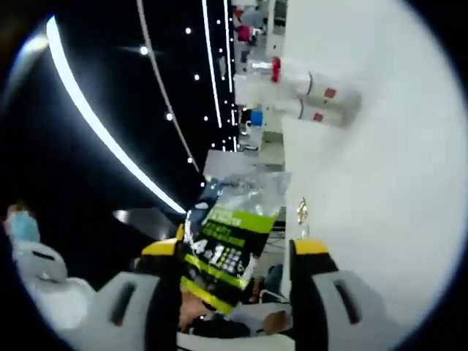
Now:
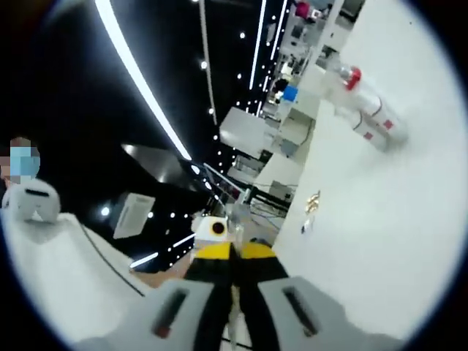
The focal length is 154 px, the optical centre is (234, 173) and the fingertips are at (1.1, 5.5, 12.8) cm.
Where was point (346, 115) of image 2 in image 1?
[286, 107]
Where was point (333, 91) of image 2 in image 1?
[263, 92]
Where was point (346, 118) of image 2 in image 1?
[289, 110]
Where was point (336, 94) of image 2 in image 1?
[267, 93]
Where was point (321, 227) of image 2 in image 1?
[317, 232]
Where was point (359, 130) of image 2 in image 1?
[306, 116]
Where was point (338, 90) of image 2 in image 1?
[268, 87]
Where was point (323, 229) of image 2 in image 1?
[319, 233]
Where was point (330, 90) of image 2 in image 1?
[260, 92]
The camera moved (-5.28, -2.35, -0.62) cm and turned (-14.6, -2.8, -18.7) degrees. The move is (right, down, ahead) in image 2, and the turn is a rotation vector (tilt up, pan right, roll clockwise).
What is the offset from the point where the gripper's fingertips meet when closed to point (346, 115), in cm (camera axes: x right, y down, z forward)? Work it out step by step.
In image 1: (286, 107)
Lens distortion: too large to triangulate
Depth by eye ≈ 17.8 cm
Right of the camera ≈ 17.4 cm
Down from the camera ≈ -9.0 cm
From the fingertips = (right, down, depth) - fingertips = (17.4, -9.0, 17.8) - (1.1, 5.5, 12.8) = (16.3, -14.5, 5.0) cm
Between the fingers? no
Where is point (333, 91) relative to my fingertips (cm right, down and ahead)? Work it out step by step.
In image 1: (263, 92)
Lens distortion: too large to triangulate
Depth by eye ≈ 17.9 cm
Right of the camera ≈ 15.5 cm
Down from the camera ≈ -12.9 cm
From the fingertips = (right, down, depth) - fingertips = (15.5, -12.9, 17.9) - (1.1, 5.5, 12.8) = (14.4, -18.4, 5.1) cm
Between the fingers? no
